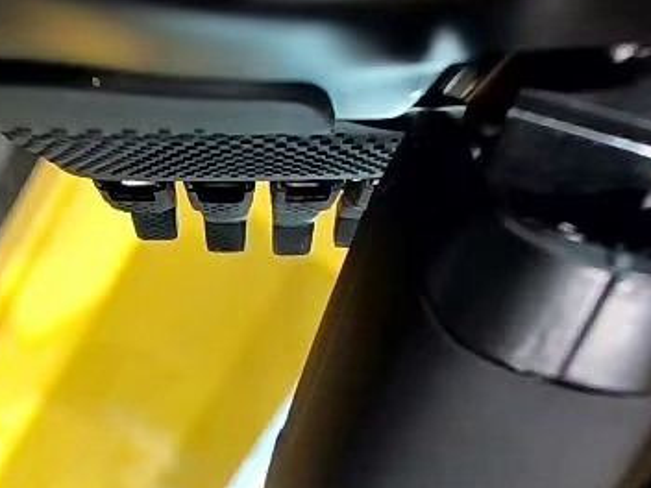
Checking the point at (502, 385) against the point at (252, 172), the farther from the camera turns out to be the point at (252, 172).
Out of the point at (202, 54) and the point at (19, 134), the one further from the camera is the point at (19, 134).
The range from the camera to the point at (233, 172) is 11 cm.
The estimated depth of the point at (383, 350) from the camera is 6 cm.
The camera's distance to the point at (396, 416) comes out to 6 cm.
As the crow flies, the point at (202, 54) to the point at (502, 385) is 4 cm.
